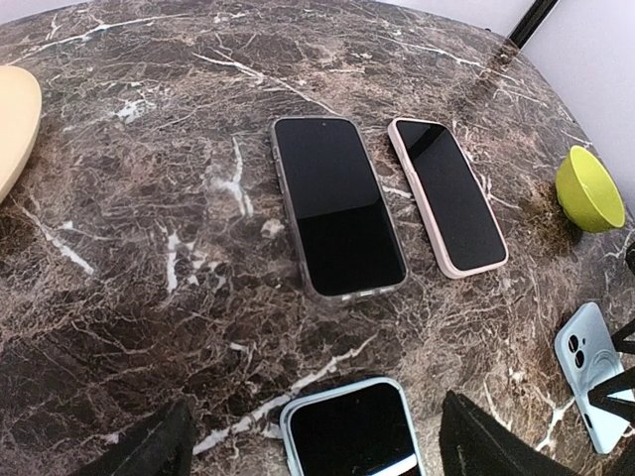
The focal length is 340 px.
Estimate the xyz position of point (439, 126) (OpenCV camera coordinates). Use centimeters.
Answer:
(12.6, -11.0, 30.2)

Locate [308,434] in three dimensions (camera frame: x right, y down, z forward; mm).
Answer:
(-1, 106, 164)

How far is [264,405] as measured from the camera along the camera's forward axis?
178 mm

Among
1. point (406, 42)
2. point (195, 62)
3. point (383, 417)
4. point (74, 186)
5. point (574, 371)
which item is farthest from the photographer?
point (406, 42)

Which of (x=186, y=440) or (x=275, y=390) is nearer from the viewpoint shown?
(x=186, y=440)

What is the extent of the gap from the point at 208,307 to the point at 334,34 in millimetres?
343

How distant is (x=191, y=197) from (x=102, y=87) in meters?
0.153

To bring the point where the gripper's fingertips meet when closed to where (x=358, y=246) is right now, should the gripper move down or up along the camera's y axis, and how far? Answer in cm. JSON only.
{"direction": "up", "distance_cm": 5.0}

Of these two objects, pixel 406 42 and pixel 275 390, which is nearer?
pixel 275 390

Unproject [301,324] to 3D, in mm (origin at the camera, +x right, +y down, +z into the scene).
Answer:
(-5, 52, 204)

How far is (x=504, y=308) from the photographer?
0.247 metres

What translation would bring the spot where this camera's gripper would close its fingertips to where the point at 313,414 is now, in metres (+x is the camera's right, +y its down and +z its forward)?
(-0.001, 0.041, 0.078)

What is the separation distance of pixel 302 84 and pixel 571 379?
371mm

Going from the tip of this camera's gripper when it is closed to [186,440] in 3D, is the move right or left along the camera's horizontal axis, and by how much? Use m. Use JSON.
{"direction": "left", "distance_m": 0.040}

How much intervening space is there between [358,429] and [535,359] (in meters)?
0.175

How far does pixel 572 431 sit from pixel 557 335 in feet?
0.315

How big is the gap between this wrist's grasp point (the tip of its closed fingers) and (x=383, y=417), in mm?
107

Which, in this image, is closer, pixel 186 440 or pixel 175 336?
pixel 186 440

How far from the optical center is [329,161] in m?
0.251

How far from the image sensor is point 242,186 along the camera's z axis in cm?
23.6

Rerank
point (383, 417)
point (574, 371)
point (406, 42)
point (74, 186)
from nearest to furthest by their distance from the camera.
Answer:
point (383, 417) → point (74, 186) → point (574, 371) → point (406, 42)

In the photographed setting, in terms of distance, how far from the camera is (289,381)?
188mm

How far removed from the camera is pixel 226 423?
168 mm

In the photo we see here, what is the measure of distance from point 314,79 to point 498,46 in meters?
0.463

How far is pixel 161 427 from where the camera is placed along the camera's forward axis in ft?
0.238

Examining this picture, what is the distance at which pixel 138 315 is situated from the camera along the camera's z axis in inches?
7.14

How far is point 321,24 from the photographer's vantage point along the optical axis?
1.194 feet
